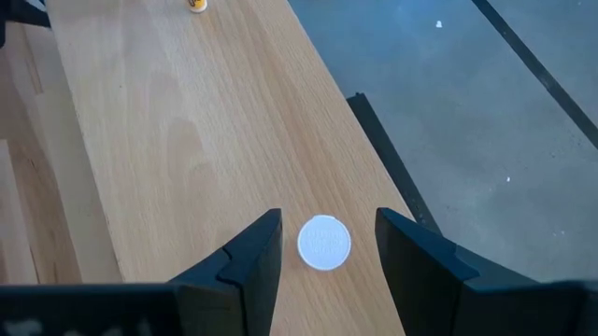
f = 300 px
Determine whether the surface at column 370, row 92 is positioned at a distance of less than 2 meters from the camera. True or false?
true
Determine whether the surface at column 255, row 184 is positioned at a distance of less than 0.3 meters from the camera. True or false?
true
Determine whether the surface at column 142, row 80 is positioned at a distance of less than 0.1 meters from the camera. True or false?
false
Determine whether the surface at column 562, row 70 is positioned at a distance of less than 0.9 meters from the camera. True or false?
false
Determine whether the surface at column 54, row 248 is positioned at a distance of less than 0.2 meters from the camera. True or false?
false
